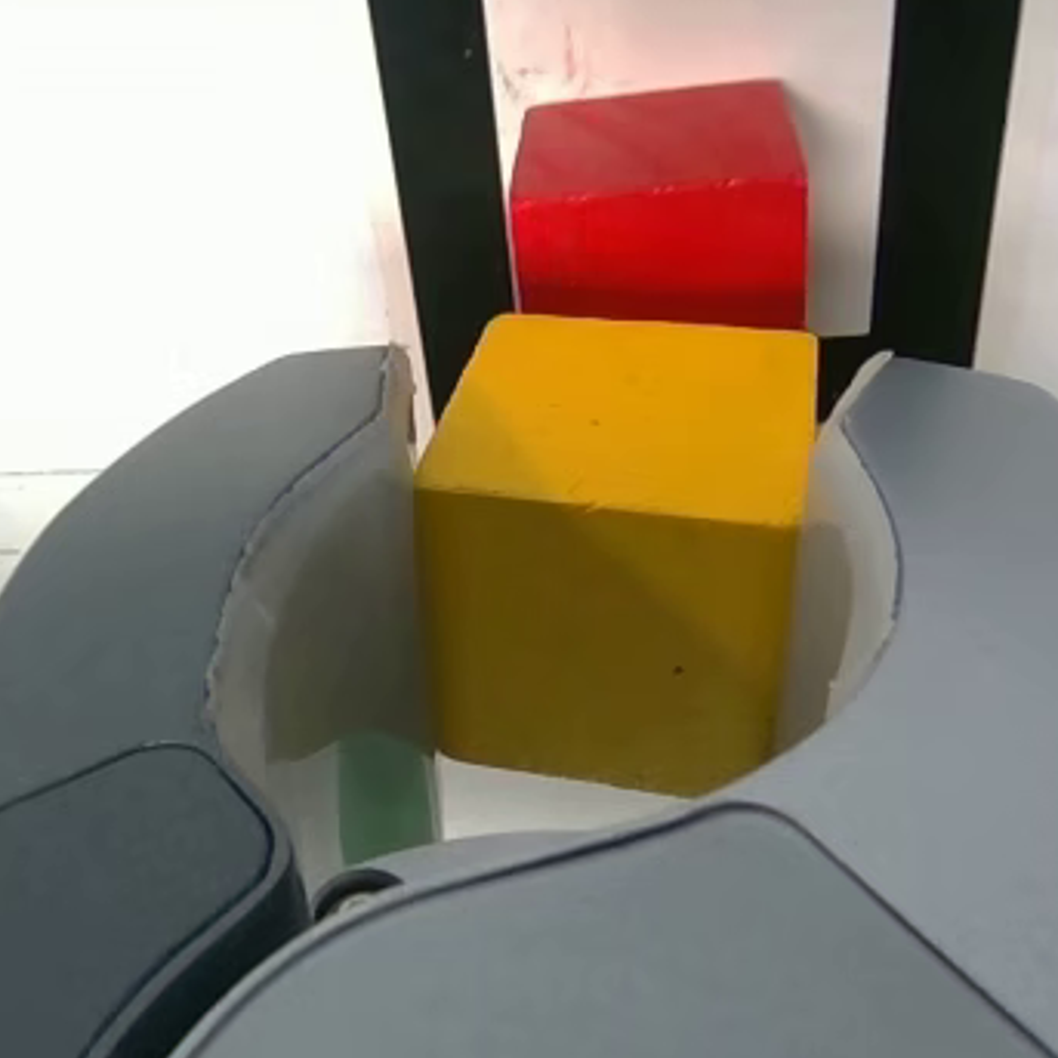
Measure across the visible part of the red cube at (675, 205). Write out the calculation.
Real size ≈ 3.9 cm
Edge pixels: (510, 205), (806, 205)
Size in pixels = 806 - 510 = 296 px
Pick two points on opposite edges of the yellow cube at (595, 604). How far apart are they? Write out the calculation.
Real size ≈ 5.3 cm
Edge pixels: (573, 774), (632, 324)
Size in pixels = √((632 - 573)² + (774 - 324)²) = 454 px
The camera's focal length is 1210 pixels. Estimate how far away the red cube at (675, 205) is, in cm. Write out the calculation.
Depth = focal length × real size / size in pixels = 1210 × 3.9 / 296 = 15.9 cm
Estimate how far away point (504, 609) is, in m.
0.12
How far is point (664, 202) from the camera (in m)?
0.16
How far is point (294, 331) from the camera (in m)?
0.23
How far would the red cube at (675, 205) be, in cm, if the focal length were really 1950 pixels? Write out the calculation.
Depth = focal length × real size / size in pixels = 1950 × 3.9 / 296 = 25.7 cm
